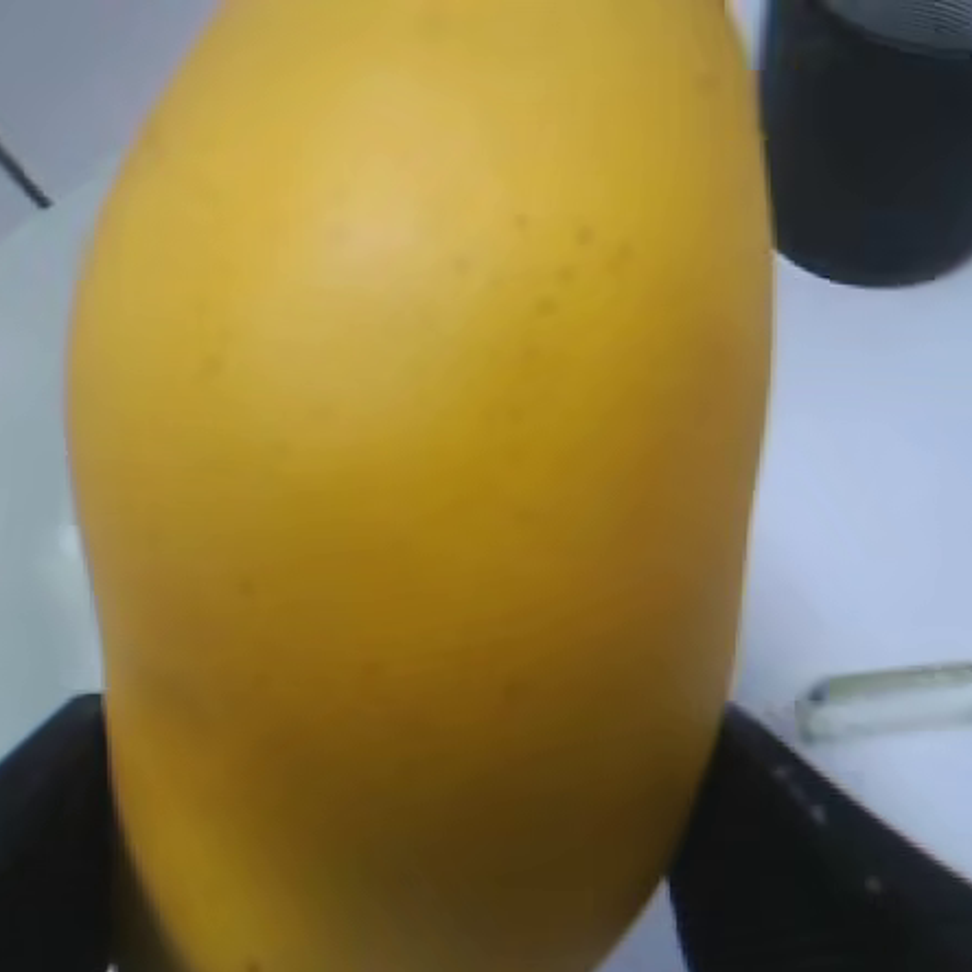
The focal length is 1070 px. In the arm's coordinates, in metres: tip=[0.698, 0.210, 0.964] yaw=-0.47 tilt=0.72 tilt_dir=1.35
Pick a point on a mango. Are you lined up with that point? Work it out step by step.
Mango: at (419, 484)
Spot straight below the gripper: (399, 801)
Gap right in the image: about 0.012 m
Gap up in the image: about 0.018 m
Image right, in the arm's axes = (cos(yaw), sin(yaw)) = (cos(-0.47), sin(-0.47)) = (0.892, -0.453)
Image up, in the arm's axes = (-sin(yaw), cos(yaw)) = (0.453, 0.892)
Move = gap right * image right + gap up * image up = 0.012 * (0.892, -0.453) + 0.018 * (0.453, 0.892) = (0.019, 0.011) m
Goal = tip + move = (0.698, 0.210) + (0.019, 0.011) = (0.717, 0.221) m
Length of the move = sqrt(0.019^2 + 0.011^2) = 0.022 m
Lined up (within 0.02 m)? 0.022 >= 0.02, so no
